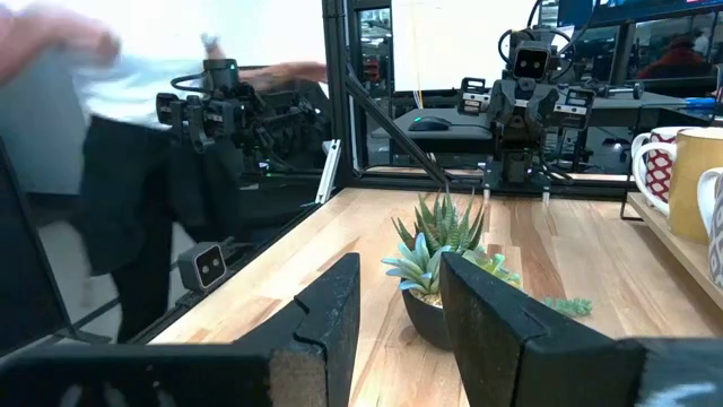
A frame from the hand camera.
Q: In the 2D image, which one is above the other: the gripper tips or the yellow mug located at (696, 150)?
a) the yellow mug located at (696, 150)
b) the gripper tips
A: a
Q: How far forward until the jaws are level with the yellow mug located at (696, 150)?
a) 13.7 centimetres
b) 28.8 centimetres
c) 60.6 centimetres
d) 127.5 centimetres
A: b
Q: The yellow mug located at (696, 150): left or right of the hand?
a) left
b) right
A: b
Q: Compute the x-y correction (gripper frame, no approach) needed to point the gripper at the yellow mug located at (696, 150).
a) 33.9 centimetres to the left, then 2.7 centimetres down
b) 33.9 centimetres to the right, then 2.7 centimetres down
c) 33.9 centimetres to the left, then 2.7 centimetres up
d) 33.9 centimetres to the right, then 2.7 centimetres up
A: b
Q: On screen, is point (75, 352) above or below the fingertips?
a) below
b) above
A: a
